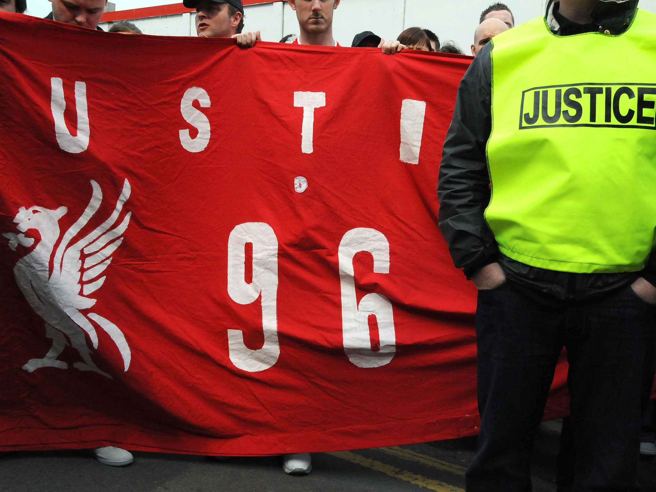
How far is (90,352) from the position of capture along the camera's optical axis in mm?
2520

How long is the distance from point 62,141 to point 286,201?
3.14 feet

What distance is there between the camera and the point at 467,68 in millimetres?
2781

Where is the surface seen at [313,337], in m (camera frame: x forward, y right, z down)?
(2.60, -0.06, 0.39)

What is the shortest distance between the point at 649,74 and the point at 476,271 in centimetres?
68

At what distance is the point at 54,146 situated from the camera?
253 centimetres

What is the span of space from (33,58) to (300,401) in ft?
5.90

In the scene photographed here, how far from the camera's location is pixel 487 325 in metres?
1.74

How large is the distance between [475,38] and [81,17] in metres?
1.98

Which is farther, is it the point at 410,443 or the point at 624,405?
the point at 410,443

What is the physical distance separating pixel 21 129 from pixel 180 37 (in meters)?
0.76

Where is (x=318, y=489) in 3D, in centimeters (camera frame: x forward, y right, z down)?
(245, -4, 97)

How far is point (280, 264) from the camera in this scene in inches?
105

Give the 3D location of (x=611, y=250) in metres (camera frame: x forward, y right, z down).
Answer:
(1.57, 0.73, 0.01)

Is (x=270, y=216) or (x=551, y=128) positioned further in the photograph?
(x=270, y=216)

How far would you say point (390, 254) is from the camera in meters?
2.70

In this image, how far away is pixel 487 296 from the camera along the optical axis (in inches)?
68.4

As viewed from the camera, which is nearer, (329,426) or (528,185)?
(528,185)

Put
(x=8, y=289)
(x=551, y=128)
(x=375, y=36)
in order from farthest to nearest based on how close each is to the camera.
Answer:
(x=375, y=36)
(x=8, y=289)
(x=551, y=128)

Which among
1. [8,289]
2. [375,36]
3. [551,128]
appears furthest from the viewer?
[375,36]

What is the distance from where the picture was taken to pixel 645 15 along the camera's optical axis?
65.7 inches

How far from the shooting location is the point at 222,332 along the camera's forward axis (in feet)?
8.58

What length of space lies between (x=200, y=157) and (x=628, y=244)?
176cm
